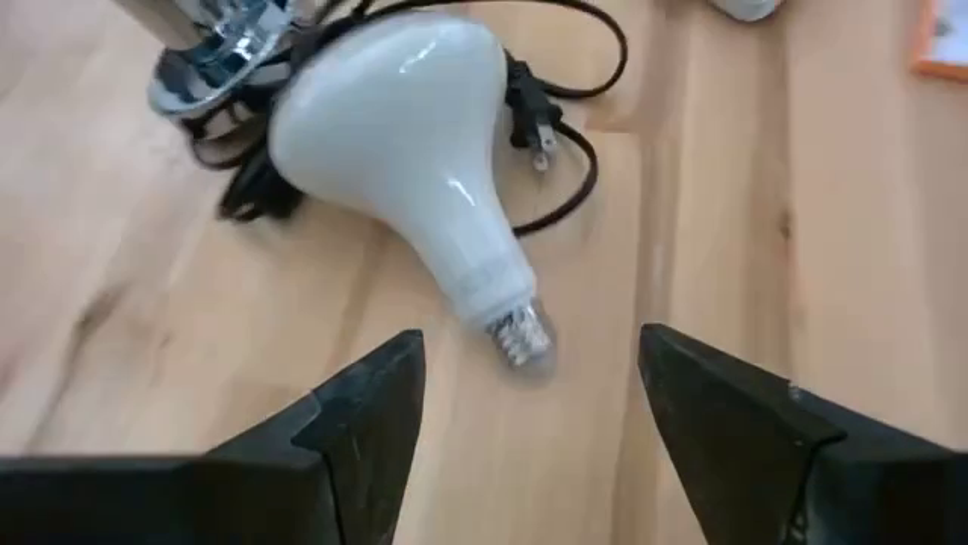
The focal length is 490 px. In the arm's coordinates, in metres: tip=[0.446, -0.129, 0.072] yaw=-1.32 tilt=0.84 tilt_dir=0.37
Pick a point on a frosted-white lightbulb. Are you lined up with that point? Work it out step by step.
Frosted-white lightbulb: at (403, 105)
Where the gripper would land if lowered vertically: (536, 418)
Gap right in the picture ~ -0.039 m
Gap up in the picture ~ 0.091 m
Picture right, in the arm's axes = (cos(yaw), sin(yaw)) = (cos(-1.32), sin(-1.32)) = (0.248, -0.969)
Picture up, in the arm's axes = (-sin(yaw), cos(yaw)) = (0.969, 0.248)
Move = gap right * picture right + gap up * picture up = -0.039 * (0.248, -0.969) + 0.091 * (0.969, 0.248) = (0.079, 0.060) m
Goal = tip + move = (0.446, -0.129) + (0.079, 0.060) = (0.525, -0.069) m
Distance to move = sqrt(0.079**2 + 0.060**2) = 0.099 m
Lined up (within 0.02 m)? 0.099 >= 0.02, so no
